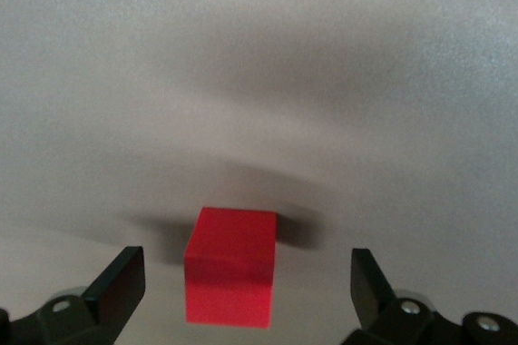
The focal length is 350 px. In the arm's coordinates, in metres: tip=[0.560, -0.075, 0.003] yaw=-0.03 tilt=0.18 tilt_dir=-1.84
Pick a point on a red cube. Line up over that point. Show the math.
Red cube: pixel (229, 253)
Going straight down, the gripper lands at: (248, 270)
Offset right in the picture ~ -0.003 m
Offset up in the picture ~ 0.027 m
Picture right, in the arm's axes = (cos(yaw), sin(yaw)) = (cos(-0.03), sin(-0.03)) = (1.000, -0.030)
Picture up, in the arm's axes = (-sin(yaw), cos(yaw)) = (0.030, 1.000)
Move = offset right * picture right + offset up * picture up = -0.003 * (1.000, -0.030) + 0.027 * (0.030, 1.000) = (-0.002, 0.027) m
Goal = tip + move = (0.560, -0.075) + (-0.002, 0.027) = (0.558, -0.048) m
Distance to move = sqrt((-0.002)**2 + 0.027**2) = 0.027 m
Lined up already (within 0.02 m)? 0.027 >= 0.02, so no
